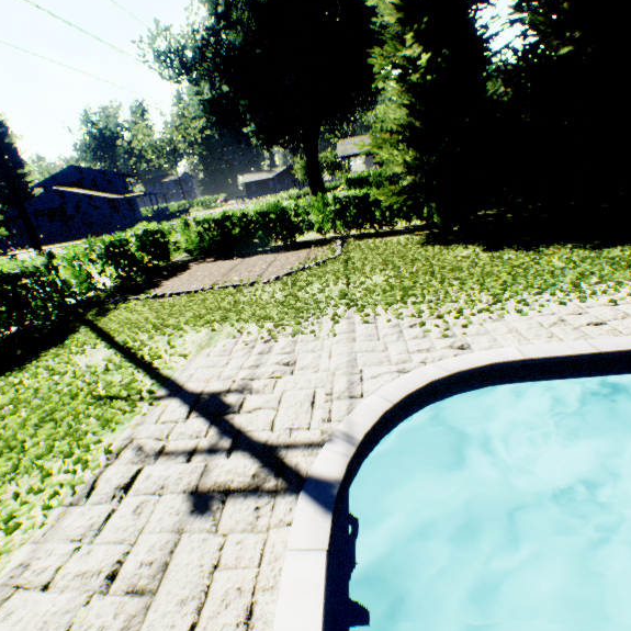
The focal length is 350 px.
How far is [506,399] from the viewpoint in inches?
186

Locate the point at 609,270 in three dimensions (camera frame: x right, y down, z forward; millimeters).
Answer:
(5450, -847, 6563)

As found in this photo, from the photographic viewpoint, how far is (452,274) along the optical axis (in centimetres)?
782

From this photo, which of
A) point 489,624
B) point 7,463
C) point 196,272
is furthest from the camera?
point 196,272

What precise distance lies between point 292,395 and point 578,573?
4467 mm

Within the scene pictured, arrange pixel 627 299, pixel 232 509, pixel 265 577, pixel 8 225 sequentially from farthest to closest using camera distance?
pixel 8 225, pixel 627 299, pixel 232 509, pixel 265 577

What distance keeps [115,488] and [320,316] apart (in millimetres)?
4301

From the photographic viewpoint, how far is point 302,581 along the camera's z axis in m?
2.44

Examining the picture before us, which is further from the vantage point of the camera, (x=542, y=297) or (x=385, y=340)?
(x=542, y=297)

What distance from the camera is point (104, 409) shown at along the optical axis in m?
4.82

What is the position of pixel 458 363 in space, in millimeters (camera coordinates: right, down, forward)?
(1819, 607, 4540)

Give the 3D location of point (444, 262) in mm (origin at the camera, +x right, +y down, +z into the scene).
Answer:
(3202, -1320, 8696)

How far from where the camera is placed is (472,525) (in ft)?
18.1

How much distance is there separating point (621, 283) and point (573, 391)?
2707mm

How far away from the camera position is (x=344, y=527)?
134 inches

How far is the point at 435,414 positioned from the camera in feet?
15.1

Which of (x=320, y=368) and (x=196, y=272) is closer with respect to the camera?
(x=320, y=368)

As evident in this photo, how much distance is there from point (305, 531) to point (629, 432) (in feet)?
15.4

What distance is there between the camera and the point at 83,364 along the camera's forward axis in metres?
6.55

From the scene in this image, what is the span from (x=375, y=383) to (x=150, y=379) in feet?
11.6

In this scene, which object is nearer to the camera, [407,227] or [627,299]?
[627,299]

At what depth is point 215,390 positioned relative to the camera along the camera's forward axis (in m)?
4.96

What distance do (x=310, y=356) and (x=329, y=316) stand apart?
1436 mm
